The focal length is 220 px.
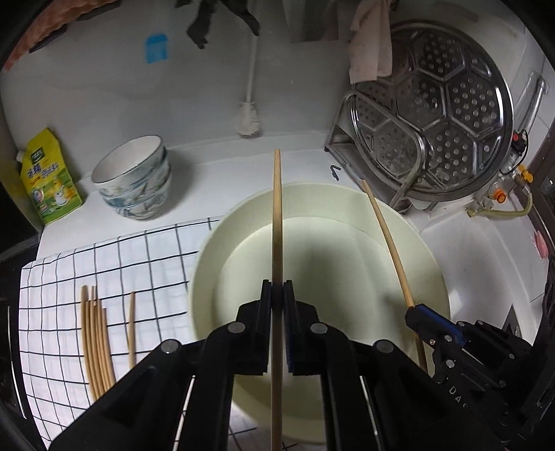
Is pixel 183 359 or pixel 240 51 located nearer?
pixel 183 359

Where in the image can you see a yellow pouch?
(48, 176)

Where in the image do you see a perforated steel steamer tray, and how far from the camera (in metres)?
[437,99], 0.206 metres

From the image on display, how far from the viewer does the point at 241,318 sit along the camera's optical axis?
0.284ft

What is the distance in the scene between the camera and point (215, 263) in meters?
0.219

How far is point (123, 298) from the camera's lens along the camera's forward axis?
214 mm

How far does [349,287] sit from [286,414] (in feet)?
0.551

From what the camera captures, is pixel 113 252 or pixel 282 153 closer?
pixel 113 252

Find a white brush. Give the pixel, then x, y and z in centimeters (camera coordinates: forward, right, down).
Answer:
[248, 120], at (34.5, -5.1, -18.6)

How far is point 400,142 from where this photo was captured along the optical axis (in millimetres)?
291

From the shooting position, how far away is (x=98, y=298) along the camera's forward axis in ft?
0.668

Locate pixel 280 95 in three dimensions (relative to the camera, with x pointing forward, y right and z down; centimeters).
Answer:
(34.2, 0.5, -23.9)

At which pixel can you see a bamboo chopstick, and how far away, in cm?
(277, 215), 15.3 cm

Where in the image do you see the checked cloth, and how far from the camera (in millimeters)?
(137, 257), 245 millimeters

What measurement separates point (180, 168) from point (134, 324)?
28.6 cm

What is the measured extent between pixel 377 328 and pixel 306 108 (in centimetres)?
40.1

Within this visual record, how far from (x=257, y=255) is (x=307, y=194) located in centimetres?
10.2

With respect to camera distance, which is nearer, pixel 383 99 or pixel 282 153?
pixel 383 99

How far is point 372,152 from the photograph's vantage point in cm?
35.2

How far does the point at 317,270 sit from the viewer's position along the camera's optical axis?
0.257 meters

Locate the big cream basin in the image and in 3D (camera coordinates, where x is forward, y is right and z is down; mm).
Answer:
(430, 263), at (226, 201, 48)

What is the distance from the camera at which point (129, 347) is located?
0.590ft

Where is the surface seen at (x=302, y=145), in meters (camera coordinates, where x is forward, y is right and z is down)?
(0.445, 0.054, -0.175)
